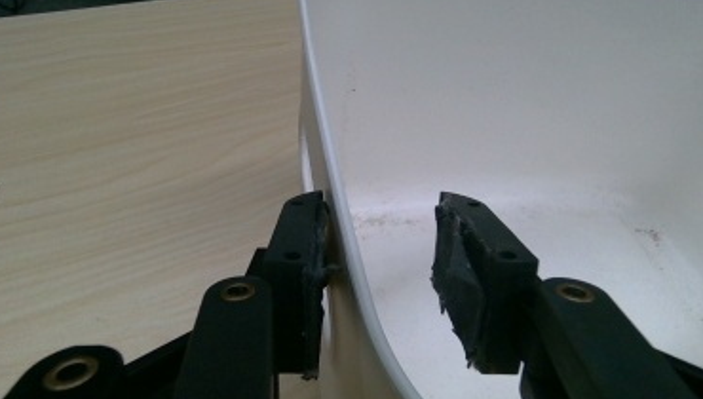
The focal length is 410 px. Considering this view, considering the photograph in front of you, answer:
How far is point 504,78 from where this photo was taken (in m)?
0.237

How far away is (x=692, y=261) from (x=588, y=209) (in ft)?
0.206

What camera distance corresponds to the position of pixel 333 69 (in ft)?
0.677

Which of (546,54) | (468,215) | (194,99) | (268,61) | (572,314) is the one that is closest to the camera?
(572,314)

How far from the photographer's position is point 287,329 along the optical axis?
76mm

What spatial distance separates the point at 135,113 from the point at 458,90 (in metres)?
0.237

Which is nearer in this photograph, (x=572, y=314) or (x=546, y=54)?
(x=572, y=314)

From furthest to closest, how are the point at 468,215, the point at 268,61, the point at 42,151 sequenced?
the point at 268,61 > the point at 42,151 > the point at 468,215

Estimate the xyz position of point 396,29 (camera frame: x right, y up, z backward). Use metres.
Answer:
(0.022, 0.085, -0.208)

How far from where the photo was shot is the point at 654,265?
247mm

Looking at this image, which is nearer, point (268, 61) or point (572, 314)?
point (572, 314)

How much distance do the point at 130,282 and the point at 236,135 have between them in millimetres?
131

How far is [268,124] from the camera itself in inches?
12.59

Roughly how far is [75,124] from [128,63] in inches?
3.29

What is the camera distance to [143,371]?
0.206ft

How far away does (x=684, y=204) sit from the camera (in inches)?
10.08

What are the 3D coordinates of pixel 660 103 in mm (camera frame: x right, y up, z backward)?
(189, 59, -254)

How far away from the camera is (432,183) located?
259 mm

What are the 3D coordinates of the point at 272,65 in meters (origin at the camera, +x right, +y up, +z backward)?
(-0.071, 0.121, -0.373)

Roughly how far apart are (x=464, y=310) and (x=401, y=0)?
166mm

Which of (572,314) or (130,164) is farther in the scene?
(130,164)

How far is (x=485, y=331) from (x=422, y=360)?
5.22 inches

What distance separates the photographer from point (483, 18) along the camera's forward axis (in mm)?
217
